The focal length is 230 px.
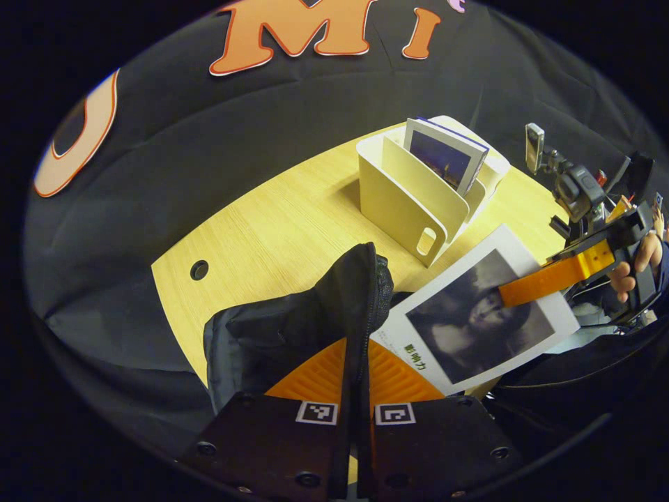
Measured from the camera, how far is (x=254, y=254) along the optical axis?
1.577 ft

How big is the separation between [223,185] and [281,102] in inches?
10.56

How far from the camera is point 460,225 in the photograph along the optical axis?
39.5cm

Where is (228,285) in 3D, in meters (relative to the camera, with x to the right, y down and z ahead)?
(-0.232, 0.083, 0.441)

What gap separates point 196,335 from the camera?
0.375 meters

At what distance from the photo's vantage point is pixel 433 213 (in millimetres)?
435

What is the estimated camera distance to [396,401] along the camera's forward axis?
2.74 inches

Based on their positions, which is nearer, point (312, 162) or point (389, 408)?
point (389, 408)

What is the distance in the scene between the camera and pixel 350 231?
19.57 inches

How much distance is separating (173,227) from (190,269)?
0.134m

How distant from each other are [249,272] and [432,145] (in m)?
0.473

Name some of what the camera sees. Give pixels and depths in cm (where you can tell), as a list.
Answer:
- wooden table [272, 216]: 53.7 cm
- schoolbag [272, 335]: 33.1 cm
- dark portrait cover [474, 317]
- cream bookshelf [405, 199]: 35.8 cm

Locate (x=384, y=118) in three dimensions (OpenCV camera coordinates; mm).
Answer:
(169, -550, 668)

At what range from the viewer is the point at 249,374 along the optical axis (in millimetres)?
288

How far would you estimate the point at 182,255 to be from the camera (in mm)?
492

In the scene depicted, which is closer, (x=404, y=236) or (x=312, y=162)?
(x=404, y=236)

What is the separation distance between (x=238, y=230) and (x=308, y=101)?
0.405 m
